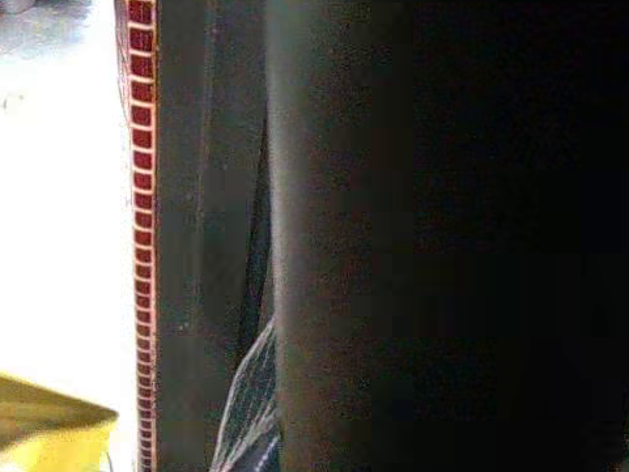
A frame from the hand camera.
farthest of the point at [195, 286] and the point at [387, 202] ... The point at [195, 286]
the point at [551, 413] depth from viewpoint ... 7.0 cm
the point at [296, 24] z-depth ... 6.3 cm
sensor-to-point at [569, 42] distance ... 5.4 cm
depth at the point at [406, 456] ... 7.2 cm
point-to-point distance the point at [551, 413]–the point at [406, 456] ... 2.0 cm
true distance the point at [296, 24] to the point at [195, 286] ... 41.5 cm
